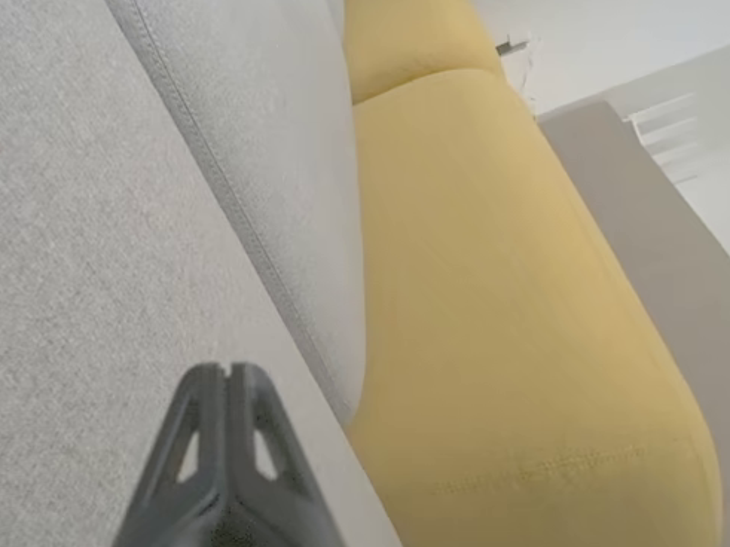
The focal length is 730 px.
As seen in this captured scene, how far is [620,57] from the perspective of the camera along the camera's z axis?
6.959 ft

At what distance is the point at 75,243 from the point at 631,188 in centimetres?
156.6

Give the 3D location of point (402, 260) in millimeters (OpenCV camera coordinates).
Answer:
(52, -18, 1126)

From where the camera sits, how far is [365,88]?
177.5 cm

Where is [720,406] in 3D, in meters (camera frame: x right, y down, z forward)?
(0.510, 0.197, 1.156)

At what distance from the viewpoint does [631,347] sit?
0.887 meters

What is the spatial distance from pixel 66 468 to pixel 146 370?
0.067m

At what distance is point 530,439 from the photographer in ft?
2.611

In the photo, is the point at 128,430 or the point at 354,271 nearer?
the point at 128,430

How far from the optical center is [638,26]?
2.243 metres

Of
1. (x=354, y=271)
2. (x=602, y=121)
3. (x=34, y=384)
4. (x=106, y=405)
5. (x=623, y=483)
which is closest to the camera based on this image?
(x=34, y=384)

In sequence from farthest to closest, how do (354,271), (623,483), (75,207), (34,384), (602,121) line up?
1. (602,121)
2. (354,271)
3. (623,483)
4. (75,207)
5. (34,384)

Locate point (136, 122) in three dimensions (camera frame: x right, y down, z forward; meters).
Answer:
(-0.113, -0.076, 0.353)

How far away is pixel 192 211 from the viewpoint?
38.4 centimetres

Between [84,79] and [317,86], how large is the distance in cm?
73.4

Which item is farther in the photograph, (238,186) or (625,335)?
(625,335)

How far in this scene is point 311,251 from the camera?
28.80 inches

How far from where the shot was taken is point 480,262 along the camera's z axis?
1066mm

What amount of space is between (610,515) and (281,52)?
610 mm

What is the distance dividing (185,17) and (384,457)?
510 mm

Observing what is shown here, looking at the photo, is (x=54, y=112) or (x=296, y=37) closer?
(x=54, y=112)

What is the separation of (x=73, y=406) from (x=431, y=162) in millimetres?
1175

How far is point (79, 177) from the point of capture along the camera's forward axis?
0.885 ft
